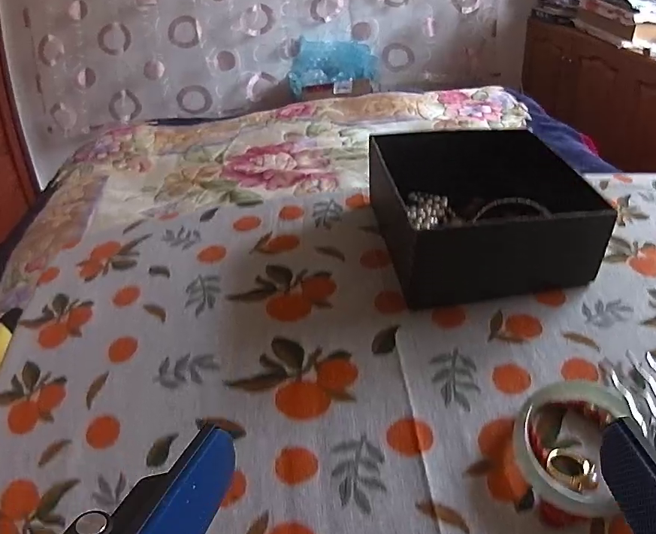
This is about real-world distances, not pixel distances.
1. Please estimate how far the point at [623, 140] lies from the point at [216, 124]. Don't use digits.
One hundred forty-nine centimetres
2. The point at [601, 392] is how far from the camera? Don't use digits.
Twenty centimetres
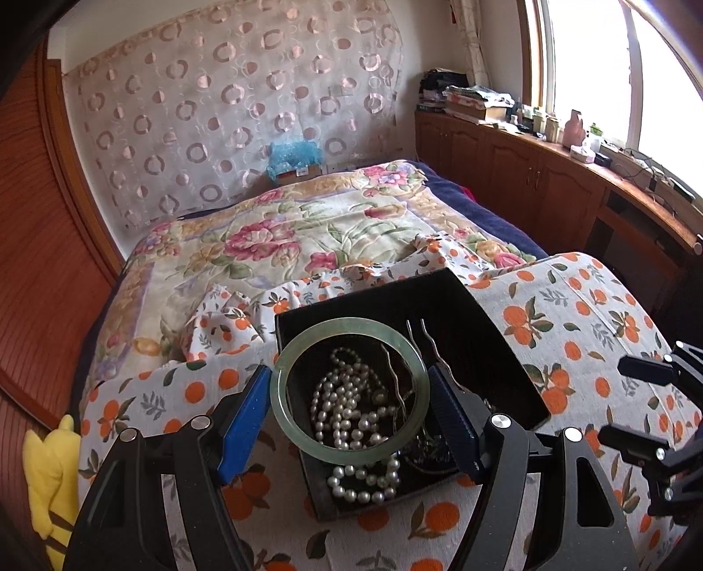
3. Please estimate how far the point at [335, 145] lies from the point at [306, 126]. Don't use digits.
Twenty-six centimetres
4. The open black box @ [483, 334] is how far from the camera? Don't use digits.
Sixteen centimetres
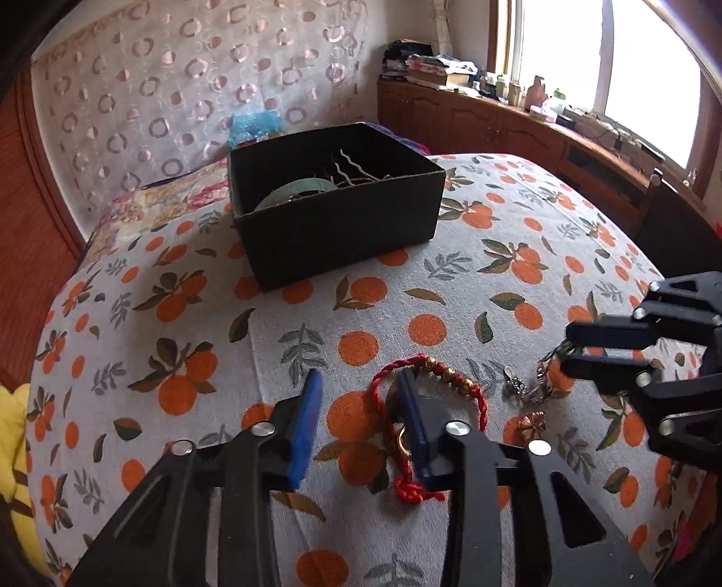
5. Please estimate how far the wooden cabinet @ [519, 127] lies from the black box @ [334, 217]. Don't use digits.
One hundred thirty-nine centimetres
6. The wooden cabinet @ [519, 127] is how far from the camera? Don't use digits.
Ninety-six centimetres
